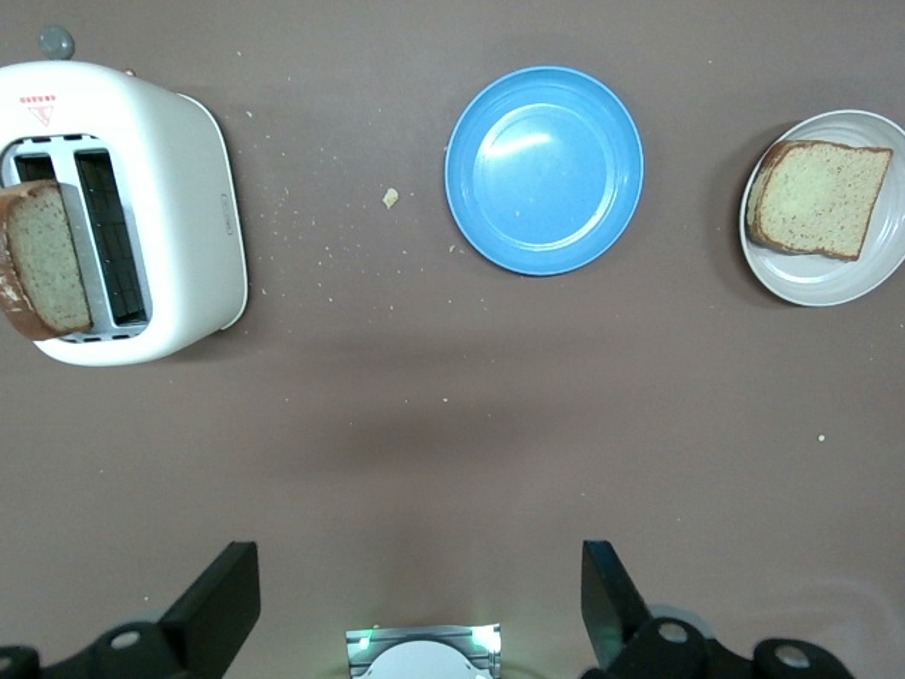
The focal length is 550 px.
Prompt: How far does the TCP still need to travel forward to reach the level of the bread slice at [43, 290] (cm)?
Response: Roughly 21.1cm.

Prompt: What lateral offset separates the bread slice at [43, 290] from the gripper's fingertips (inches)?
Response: Left by 10.7in.

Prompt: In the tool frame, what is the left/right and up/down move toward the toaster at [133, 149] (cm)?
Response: Left by 22.3cm, then up by 18.3cm.

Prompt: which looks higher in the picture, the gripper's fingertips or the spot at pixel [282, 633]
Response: The gripper's fingertips.

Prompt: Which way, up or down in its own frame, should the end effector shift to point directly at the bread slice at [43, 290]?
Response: Up.

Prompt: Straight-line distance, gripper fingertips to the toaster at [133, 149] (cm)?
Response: Roughly 37.8cm.

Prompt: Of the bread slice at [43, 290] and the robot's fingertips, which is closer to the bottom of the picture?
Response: The robot's fingertips.

